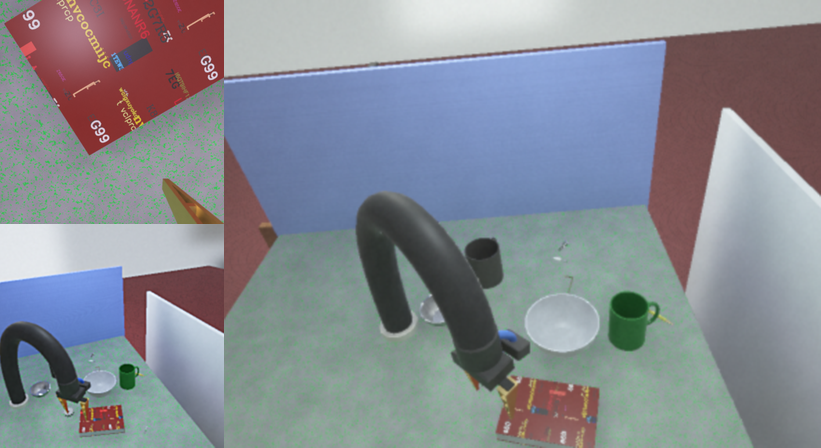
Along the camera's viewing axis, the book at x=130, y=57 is 16.9 cm out.
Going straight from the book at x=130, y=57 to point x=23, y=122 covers 11.7 cm.
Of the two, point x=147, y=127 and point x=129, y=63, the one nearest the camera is point x=129, y=63.
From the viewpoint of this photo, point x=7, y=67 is 18.4 cm away.
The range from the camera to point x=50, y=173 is 20.8 cm.
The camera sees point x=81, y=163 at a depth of 21.0 cm.
